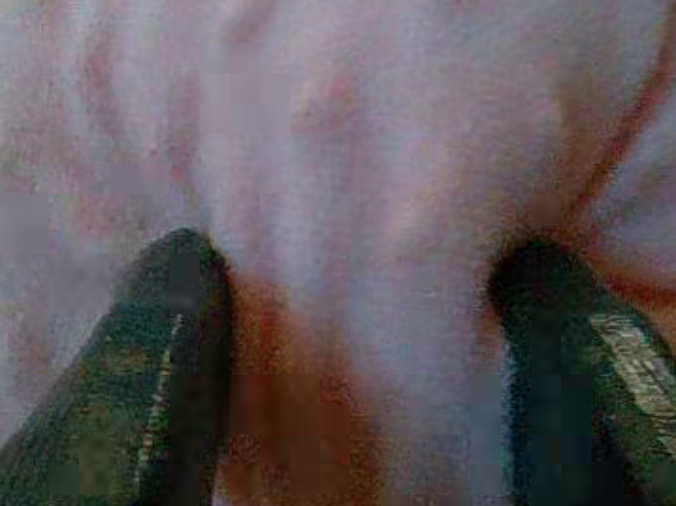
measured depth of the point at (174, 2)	97 millimeters
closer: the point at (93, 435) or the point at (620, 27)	the point at (93, 435)
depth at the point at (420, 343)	86 millimeters
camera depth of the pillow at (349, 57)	85 millimeters
